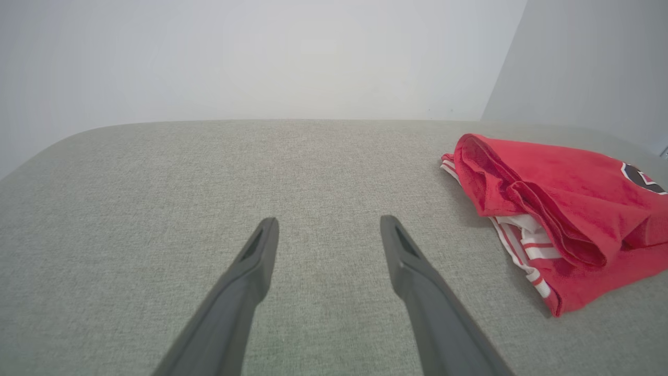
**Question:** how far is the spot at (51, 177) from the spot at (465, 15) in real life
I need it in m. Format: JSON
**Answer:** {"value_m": 0.794}

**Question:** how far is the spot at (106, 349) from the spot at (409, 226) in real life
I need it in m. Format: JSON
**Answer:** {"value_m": 0.234}

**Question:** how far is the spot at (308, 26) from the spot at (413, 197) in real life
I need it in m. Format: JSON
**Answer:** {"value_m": 0.481}

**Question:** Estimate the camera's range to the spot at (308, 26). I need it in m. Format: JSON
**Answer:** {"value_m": 0.538}

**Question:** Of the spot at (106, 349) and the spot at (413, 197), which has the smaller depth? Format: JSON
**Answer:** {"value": "spot at (106, 349)"}

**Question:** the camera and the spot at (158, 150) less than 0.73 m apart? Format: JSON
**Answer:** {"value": true}

